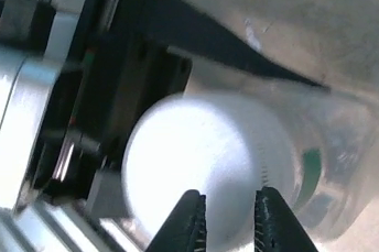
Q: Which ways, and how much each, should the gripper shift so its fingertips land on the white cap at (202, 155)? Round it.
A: Move 1 cm to the left, 1 cm up and 1 cm forward.
